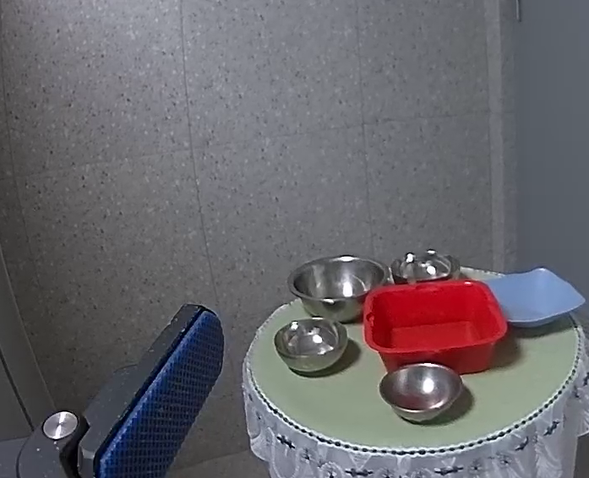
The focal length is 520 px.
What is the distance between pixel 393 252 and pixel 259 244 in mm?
475

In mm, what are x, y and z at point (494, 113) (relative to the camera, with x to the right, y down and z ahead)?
(734, -458, 1791)

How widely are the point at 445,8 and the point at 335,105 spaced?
0.525 meters

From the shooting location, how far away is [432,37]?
5.461ft

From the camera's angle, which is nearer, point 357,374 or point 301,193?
point 357,374

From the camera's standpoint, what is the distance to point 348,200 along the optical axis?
5.871 ft

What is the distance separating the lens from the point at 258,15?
1592 millimetres

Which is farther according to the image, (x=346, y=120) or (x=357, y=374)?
(x=346, y=120)

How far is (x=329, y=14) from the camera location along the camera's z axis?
5.277 feet

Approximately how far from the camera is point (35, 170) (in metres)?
1.646

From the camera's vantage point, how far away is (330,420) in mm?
880

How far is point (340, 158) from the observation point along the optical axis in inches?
68.76

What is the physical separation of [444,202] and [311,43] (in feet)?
2.421

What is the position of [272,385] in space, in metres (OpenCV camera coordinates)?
(-0.053, 0.284, 0.997)

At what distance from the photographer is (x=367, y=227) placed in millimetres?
1823

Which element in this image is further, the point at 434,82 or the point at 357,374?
the point at 434,82

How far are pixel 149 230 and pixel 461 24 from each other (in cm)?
130.6
